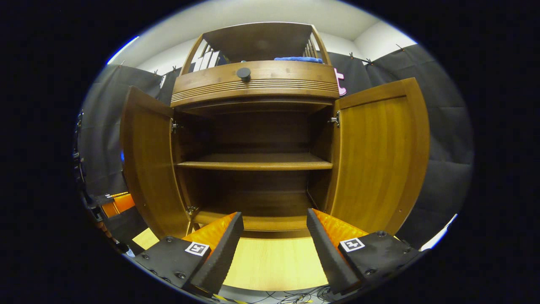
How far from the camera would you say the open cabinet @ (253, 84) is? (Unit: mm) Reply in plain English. That's 364 millimetres.
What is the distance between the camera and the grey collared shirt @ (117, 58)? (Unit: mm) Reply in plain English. I don't see any grey collared shirt in this image.
